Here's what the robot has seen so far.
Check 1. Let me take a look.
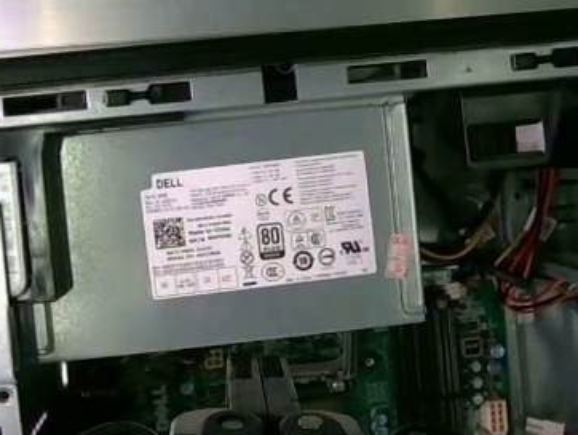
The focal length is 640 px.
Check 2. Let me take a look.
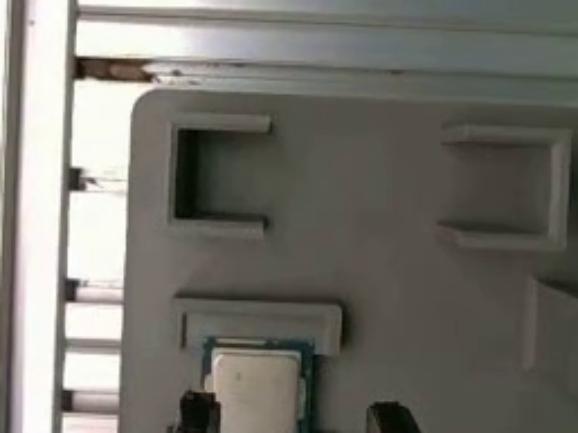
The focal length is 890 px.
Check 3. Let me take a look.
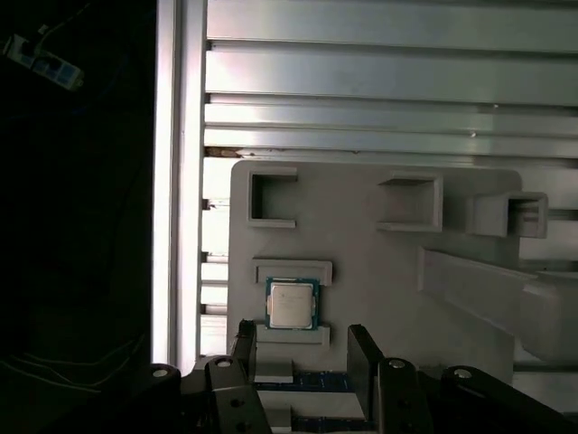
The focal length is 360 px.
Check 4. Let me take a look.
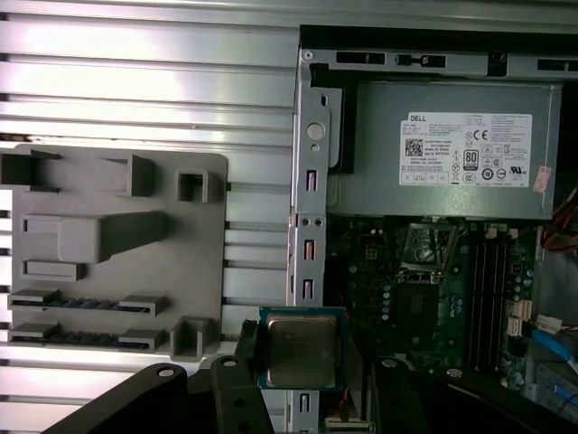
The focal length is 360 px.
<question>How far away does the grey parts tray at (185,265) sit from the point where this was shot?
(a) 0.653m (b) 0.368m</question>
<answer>b</answer>
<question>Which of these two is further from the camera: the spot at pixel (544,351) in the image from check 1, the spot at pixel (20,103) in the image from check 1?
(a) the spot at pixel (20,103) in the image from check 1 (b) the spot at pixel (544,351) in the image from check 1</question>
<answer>b</answer>
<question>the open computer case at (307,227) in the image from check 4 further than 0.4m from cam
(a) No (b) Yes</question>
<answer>a</answer>
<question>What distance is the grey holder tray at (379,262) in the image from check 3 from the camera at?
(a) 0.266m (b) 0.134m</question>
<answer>a</answer>
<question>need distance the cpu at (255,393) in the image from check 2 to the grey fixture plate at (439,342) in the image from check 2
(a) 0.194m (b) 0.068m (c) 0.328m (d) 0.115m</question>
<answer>b</answer>
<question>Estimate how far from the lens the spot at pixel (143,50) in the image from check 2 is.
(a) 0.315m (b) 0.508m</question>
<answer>a</answer>
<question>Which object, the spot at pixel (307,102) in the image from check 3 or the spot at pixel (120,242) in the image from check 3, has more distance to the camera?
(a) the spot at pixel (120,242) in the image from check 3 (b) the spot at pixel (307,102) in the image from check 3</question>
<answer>a</answer>
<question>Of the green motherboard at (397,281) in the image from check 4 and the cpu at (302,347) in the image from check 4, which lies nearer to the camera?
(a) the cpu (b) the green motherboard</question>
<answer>a</answer>
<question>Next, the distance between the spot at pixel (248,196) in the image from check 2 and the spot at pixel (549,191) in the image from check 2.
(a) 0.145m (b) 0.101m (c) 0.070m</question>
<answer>b</answer>
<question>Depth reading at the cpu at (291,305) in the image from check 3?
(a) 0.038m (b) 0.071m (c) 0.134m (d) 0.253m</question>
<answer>d</answer>
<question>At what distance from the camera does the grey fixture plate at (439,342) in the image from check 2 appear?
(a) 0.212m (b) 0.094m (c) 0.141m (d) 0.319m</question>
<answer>d</answer>
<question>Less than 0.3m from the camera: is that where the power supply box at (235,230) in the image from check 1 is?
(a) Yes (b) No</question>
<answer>a</answer>
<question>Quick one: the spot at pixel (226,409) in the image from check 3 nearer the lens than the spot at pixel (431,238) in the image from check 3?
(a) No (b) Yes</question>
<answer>b</answer>
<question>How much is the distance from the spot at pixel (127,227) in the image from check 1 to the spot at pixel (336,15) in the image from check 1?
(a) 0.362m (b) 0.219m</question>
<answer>b</answer>
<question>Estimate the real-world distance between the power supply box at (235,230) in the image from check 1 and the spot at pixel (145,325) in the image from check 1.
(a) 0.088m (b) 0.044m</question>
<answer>b</answer>
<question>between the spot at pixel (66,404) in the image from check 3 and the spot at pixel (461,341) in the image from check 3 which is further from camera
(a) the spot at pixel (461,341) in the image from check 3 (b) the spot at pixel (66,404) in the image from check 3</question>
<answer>b</answer>
